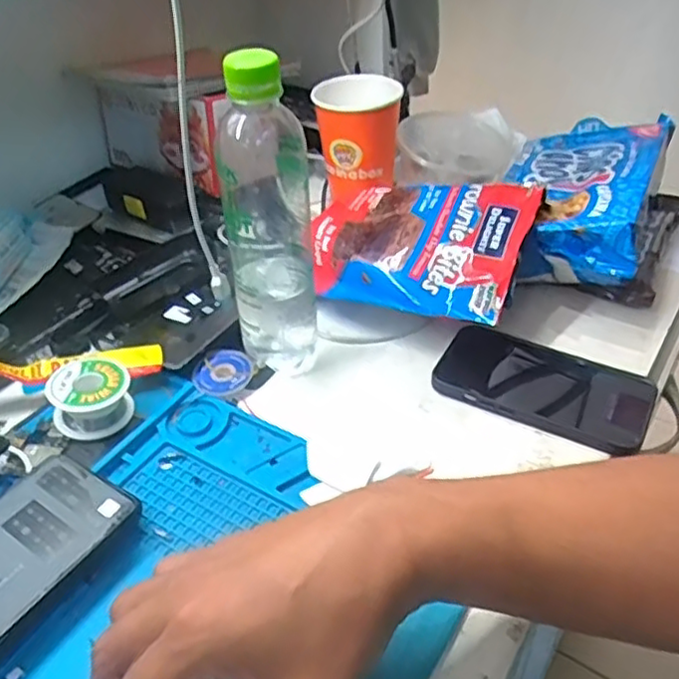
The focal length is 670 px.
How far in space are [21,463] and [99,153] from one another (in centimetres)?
42.8

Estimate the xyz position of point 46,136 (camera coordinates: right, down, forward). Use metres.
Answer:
(-0.312, -0.216, 0.709)

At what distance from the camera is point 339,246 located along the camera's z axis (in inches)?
22.54

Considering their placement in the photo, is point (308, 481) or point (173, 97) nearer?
point (308, 481)

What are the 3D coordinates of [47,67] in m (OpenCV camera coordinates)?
(-0.294, -0.274, 0.669)

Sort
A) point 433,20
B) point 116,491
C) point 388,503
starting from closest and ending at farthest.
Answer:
point 388,503
point 116,491
point 433,20

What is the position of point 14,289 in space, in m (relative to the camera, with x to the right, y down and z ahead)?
(-0.282, -0.044, 0.579)

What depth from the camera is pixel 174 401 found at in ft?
1.61

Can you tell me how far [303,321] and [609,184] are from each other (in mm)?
287

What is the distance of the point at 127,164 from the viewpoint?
2.469ft

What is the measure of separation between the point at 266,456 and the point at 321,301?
16.5cm

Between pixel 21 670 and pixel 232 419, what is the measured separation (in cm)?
19.7

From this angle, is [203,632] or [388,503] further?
[388,503]

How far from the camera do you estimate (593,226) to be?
50.5cm

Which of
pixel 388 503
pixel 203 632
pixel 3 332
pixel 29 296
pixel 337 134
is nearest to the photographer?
pixel 203 632

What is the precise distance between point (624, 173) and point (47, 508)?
1.680ft

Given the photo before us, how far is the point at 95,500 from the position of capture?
15.65 inches

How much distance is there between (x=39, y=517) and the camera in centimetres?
38.7

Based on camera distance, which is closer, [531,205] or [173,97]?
[531,205]

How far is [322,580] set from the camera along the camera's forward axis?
0.27 metres

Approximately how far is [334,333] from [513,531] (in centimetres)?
28.9

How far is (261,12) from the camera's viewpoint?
35.38 inches

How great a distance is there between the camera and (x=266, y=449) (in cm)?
45.9
